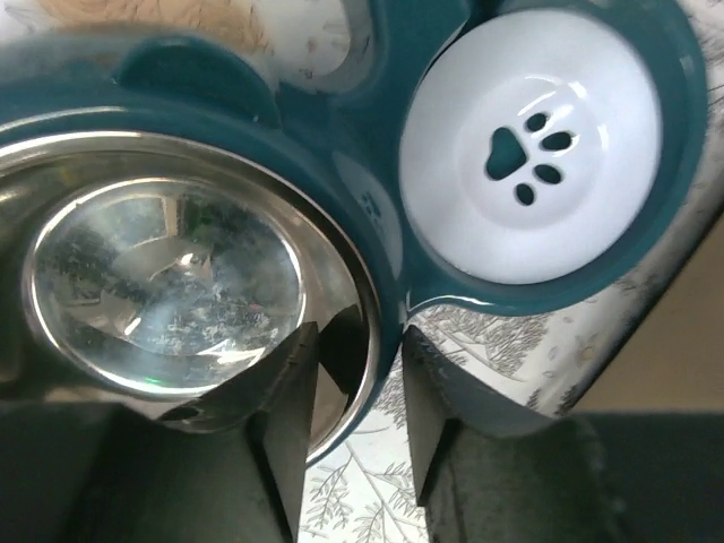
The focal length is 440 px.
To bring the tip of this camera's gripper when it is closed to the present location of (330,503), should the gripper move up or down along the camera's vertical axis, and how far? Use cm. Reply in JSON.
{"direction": "down", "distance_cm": 10.1}

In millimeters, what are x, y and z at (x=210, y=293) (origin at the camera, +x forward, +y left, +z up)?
(141, 49, -6)

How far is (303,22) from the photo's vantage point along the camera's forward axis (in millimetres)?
148

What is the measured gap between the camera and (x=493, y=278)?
172 millimetres

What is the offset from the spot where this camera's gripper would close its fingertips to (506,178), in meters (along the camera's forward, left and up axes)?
(0.013, -0.054, 0.055)

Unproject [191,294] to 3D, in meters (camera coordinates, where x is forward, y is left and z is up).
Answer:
(0.141, 0.055, -0.006)

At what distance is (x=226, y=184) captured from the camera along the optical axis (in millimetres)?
119

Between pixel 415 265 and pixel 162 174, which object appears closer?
pixel 162 174

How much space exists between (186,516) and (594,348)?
0.208 metres

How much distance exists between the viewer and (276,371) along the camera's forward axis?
0.335 ft

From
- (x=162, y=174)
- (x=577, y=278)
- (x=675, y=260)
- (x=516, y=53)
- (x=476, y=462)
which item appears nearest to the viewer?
(x=476, y=462)

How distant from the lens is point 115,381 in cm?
14.6

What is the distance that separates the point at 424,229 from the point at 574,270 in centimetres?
6.3

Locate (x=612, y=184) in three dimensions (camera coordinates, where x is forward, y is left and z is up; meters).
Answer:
(0.161, -0.092, 0.033)

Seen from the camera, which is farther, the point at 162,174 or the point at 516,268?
the point at 516,268

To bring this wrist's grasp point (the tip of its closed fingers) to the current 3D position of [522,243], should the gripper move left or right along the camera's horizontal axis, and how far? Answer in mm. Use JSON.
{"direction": "right", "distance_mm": 63}

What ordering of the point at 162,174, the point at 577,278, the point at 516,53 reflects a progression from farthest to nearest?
the point at 577,278
the point at 516,53
the point at 162,174

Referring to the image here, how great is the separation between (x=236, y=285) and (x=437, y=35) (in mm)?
102

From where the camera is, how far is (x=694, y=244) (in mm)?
201

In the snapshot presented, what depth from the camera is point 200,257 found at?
0.136 m

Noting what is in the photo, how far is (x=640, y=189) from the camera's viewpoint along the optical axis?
0.526 feet

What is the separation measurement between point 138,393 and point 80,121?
9.3 cm

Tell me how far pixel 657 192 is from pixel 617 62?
4.9 cm

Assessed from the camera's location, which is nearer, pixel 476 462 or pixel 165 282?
pixel 476 462

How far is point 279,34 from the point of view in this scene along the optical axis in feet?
0.487

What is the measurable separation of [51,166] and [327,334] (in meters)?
0.085

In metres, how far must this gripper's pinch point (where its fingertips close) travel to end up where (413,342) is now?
0.026
